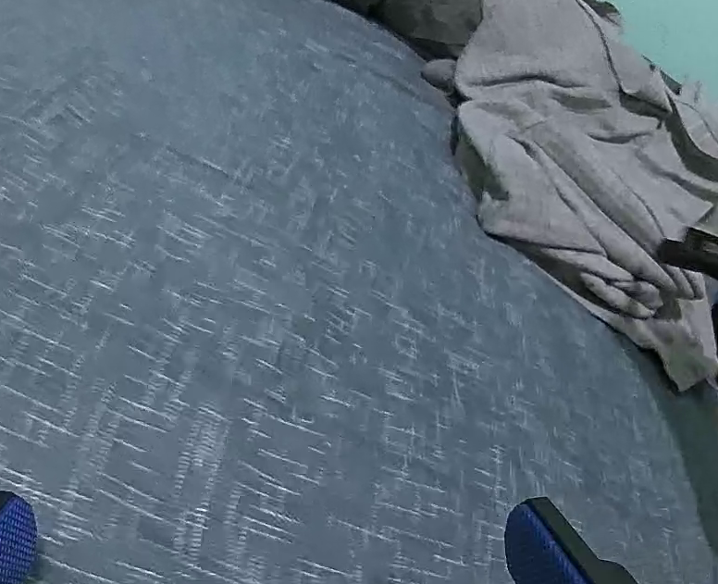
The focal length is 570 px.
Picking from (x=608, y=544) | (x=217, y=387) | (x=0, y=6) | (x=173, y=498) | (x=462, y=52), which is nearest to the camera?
(x=173, y=498)

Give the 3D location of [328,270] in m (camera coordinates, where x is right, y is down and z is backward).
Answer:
(-0.013, -0.009, -0.255)

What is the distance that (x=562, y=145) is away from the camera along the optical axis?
456 mm

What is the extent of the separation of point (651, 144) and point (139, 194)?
0.597 metres

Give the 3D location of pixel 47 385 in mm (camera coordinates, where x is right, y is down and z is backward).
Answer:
(-90, 27, -146)

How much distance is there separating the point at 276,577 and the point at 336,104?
323 mm

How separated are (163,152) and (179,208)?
4.0 cm

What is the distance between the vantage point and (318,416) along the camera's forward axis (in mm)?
196

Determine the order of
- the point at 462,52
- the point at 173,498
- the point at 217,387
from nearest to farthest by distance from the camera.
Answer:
1. the point at 173,498
2. the point at 217,387
3. the point at 462,52

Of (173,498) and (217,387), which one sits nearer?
(173,498)

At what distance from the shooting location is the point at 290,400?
0.194 m

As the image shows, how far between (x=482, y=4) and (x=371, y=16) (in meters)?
0.123

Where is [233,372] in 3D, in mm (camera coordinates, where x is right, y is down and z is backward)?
(-42, 27, -188)

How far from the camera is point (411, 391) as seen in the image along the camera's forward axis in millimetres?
230

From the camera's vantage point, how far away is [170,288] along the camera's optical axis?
0.197 m

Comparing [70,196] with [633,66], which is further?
[633,66]

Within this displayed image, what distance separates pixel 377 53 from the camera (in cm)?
52.0

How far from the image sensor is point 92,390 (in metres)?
0.154

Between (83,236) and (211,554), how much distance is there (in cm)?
12.2

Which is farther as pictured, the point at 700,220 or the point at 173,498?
the point at 700,220

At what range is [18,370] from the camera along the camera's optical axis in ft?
0.470

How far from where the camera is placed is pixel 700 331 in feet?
1.588

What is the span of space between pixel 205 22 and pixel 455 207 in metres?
0.228
